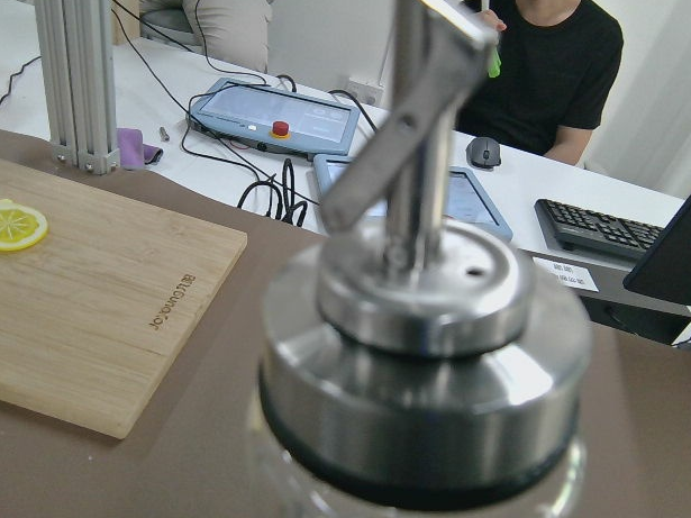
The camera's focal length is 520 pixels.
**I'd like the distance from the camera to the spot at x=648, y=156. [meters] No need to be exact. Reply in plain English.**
From where the picture was taken, the spot at x=648, y=156 is about 2.36 meters away.

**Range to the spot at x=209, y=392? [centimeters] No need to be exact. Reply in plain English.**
The camera sees the spot at x=209, y=392 at a depth of 39 centimeters.

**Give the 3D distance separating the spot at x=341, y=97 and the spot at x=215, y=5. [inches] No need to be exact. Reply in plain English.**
The distance from the spot at x=341, y=97 to the spot at x=215, y=5 is 20 inches.

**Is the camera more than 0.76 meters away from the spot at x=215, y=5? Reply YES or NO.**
YES

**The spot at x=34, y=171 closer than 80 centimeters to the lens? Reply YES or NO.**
YES

